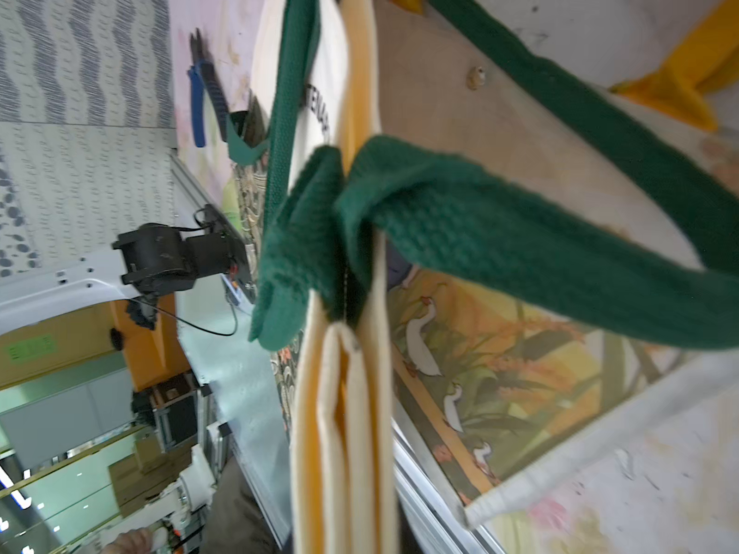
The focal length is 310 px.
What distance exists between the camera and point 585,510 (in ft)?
0.682

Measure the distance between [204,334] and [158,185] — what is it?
0.339 metres

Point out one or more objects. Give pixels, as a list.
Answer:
- green webbing handles (529, 241)

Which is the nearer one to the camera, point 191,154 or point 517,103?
point 517,103

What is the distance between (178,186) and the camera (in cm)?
64.1

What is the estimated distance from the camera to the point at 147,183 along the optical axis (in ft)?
2.072

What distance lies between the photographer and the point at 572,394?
0.186 m

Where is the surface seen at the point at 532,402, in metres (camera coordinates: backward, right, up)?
(-0.202, 0.099, -0.072)

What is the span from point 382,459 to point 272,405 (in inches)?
20.59

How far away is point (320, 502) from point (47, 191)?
0.767 m

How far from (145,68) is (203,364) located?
25.19 inches

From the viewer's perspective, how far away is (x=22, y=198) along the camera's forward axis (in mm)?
501

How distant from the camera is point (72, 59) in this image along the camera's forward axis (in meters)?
0.457

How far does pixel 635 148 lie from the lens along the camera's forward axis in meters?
0.147

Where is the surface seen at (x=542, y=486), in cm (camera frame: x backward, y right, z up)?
(-21.5, 11.1, -12.8)

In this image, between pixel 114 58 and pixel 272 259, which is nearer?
pixel 272 259

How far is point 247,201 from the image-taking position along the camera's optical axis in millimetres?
362

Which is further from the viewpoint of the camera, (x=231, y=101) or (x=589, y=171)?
(x=231, y=101)
